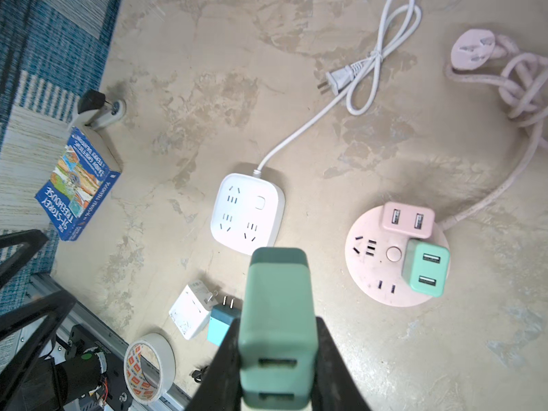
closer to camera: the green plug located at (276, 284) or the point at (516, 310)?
the green plug located at (276, 284)

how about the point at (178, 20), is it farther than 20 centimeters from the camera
yes

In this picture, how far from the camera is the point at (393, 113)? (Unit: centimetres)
28.2 centimeters

